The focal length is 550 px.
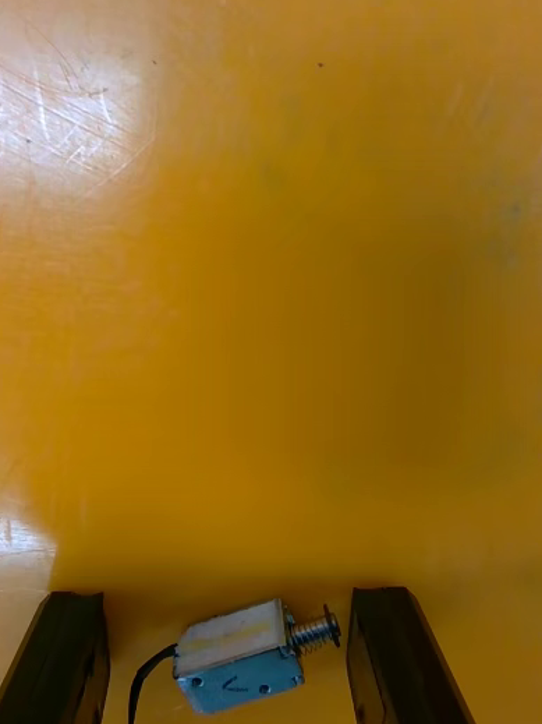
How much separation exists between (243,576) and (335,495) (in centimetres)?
2.3

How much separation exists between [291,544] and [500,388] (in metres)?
0.044

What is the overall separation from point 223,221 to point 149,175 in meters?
0.012

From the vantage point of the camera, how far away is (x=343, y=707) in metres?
0.110

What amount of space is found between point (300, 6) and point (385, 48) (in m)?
0.013

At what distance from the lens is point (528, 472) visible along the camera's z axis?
95 millimetres

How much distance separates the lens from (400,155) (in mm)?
78

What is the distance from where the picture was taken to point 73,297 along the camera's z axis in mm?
81

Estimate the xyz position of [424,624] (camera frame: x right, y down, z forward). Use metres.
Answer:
(0.025, 0.043, 0.093)

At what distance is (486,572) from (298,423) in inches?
1.79

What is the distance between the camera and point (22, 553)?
0.094 m

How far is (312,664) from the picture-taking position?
106 millimetres

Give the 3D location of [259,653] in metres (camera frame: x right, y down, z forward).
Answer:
(-0.002, 0.049, 0.093)

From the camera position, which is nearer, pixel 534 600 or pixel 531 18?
pixel 531 18

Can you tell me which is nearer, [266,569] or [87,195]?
[87,195]

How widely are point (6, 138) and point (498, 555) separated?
105 millimetres

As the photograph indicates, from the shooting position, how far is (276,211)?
0.079 meters

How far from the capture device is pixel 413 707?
0.078 metres

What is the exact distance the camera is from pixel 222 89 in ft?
0.242

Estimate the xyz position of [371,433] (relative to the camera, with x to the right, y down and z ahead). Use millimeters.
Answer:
(16, 12, 91)

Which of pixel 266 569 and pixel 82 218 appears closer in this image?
pixel 82 218
